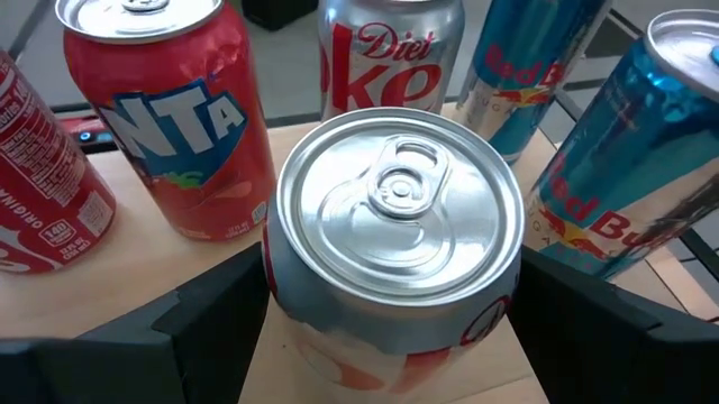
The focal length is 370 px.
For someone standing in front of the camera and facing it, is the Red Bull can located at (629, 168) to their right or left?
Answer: left
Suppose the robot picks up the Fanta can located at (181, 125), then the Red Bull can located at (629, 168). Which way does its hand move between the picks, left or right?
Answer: right
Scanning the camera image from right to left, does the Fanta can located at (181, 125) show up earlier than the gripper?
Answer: no
